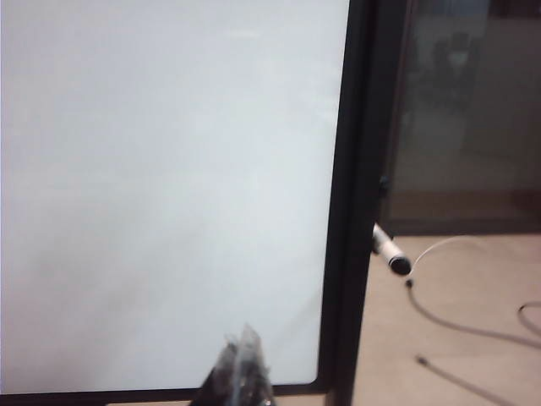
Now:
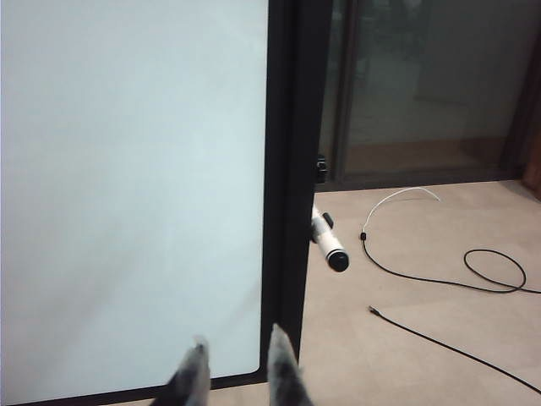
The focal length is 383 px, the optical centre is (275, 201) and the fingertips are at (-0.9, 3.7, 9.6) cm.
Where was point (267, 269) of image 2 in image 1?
[328, 278]
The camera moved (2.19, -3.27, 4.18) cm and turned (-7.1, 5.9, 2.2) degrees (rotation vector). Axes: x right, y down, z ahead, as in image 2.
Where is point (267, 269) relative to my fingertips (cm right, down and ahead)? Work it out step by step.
In image 1: (328, 278)
Lens distortion: small
Without the rotation = (328, 278) rotated by (7.1, -5.9, -2.2) degrees = (290, 228)
Shift in y = 228 − 269 = -41 px
Pixels from centre = 228 − 201 = 27 px
Depth = (focal length × move down − pixels from centre × move ahead) ÷ shift = (383 × (-3.27) − 27 × 4.18) ÷ (-41) = (-1252.41 − 112.86) ÷ (-41) = -1365.27 ÷ (-41) = 33.3 cm
Right of the camera = (x − centre x) × depth ÷ focal length = (267 − 275) × 33.3 ÷ 383 = -0.7 cm
Down from the camera = (y − centre y) × depth ÷ focal length = (269 − 201) × 33.3 ÷ 383 = 5.9 cm
Offset = (right, down, depth) − fingertips = (-0.7, 5.9, 33.3) − (-0.9, 3.7, 9.6) = (0.2, 2.2, 23.7) cm
Between the fingers? no
